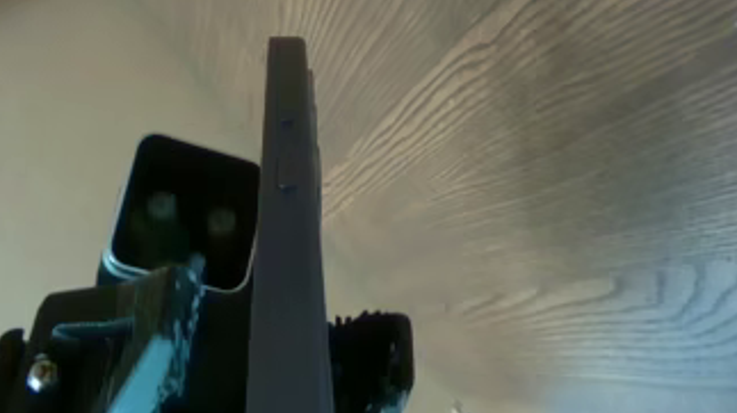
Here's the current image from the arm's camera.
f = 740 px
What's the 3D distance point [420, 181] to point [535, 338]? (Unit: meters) approx. 0.153 m
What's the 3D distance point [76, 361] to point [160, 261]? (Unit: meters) approx. 0.049 m
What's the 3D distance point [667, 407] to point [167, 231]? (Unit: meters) approx. 0.394 m
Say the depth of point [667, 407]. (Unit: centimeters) approx. 49.3 cm
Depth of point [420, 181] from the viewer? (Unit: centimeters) approx. 57.9 cm
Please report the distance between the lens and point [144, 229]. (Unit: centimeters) approx. 21.1 cm
